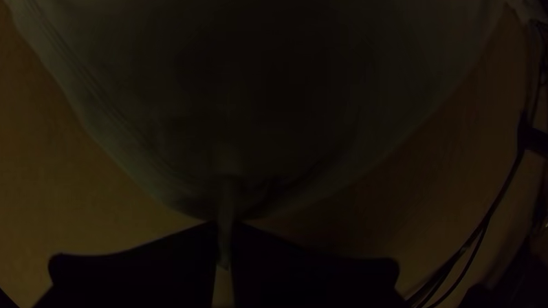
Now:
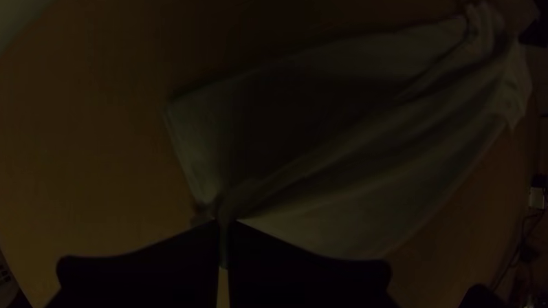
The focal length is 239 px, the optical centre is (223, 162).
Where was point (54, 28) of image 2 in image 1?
out of view
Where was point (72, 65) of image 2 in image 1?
out of view
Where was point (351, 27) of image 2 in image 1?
out of view
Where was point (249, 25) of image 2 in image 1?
out of view
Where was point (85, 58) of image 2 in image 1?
out of view
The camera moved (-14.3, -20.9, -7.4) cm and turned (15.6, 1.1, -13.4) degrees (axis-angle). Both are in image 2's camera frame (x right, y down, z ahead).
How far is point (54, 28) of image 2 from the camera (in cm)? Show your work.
Same point in image 1: out of view, so can't triangulate
Depth ≈ 18.0 cm
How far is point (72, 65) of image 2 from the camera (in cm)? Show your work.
Same point in image 1: out of view, so can't triangulate
Depth ≈ 18.0 cm
